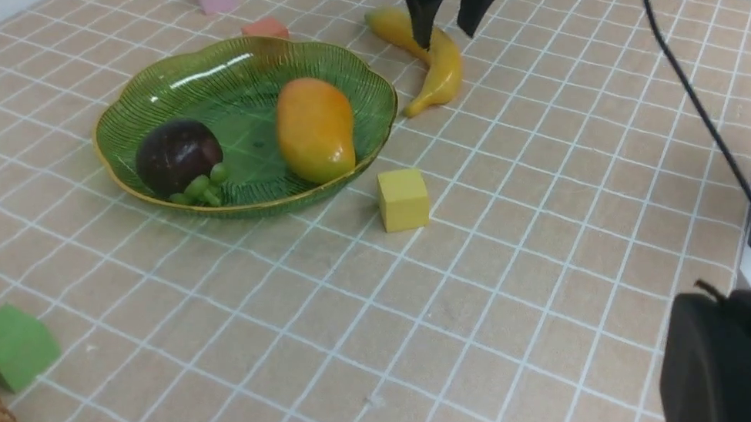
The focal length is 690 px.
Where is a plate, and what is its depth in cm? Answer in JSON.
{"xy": [202, 82], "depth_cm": 67.8}
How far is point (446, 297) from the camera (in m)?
0.516
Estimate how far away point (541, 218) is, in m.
0.584
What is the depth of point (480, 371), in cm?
46.7
